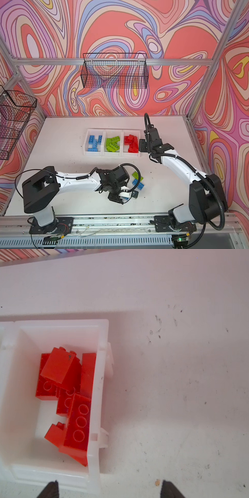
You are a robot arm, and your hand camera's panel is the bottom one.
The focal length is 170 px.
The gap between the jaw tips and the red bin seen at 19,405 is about 0.17 metres.
